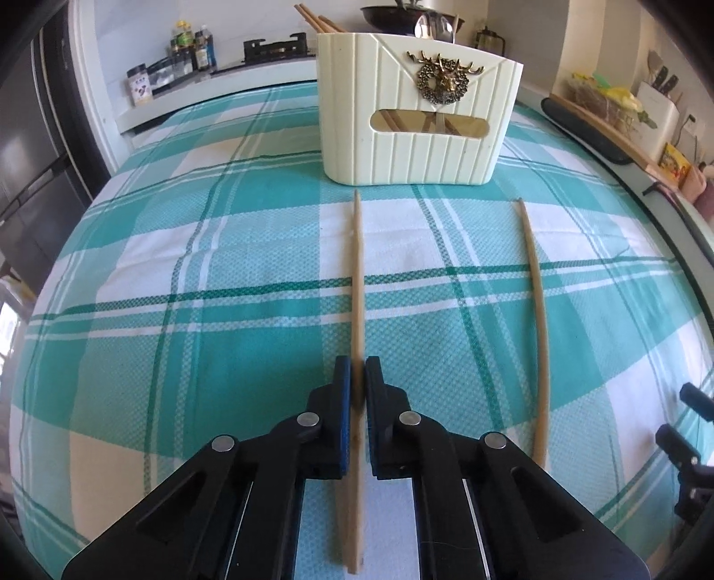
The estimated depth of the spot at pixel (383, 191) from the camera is 0.211 m.
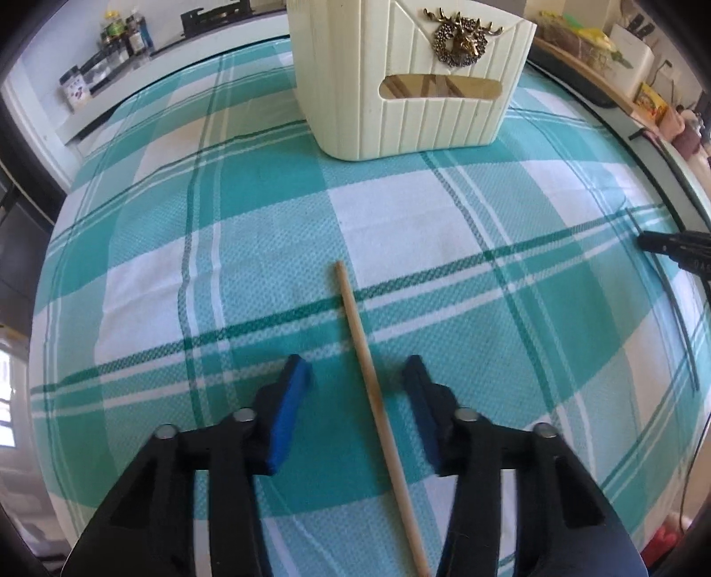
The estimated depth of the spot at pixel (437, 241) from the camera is 0.152 m.
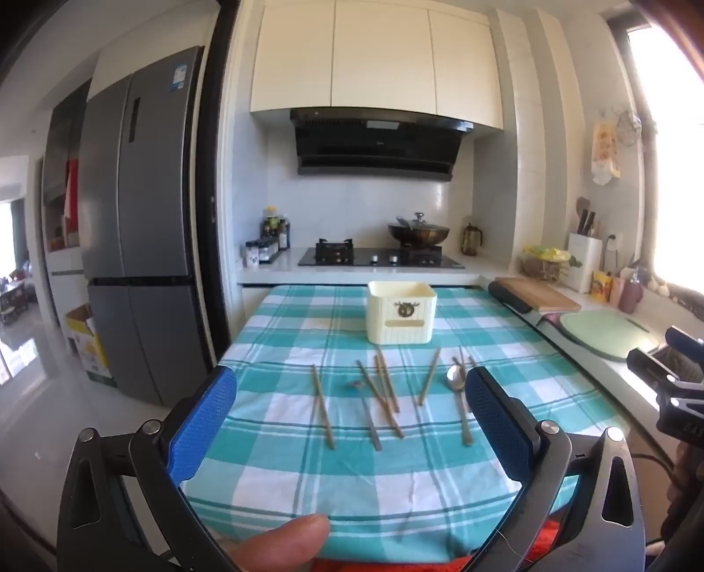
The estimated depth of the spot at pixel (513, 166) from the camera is 1.048 m.
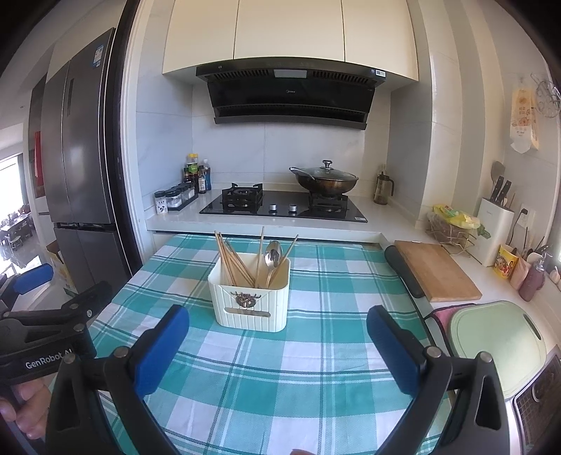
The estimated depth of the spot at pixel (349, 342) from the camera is 0.418 m.
